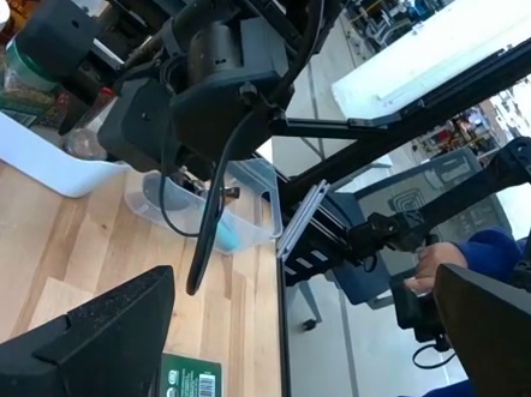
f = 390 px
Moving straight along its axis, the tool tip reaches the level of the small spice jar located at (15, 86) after 213 mm.
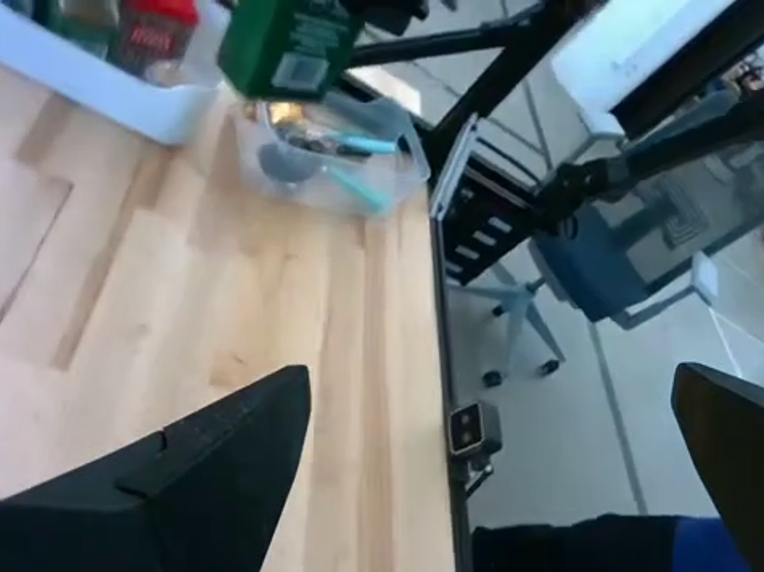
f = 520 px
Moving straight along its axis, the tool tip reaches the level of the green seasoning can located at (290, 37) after 187 mm.
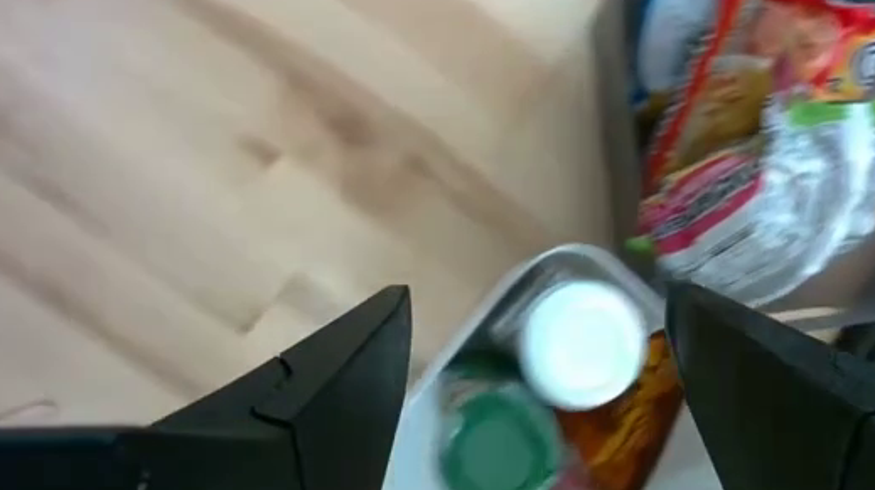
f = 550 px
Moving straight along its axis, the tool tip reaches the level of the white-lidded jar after 76 mm.
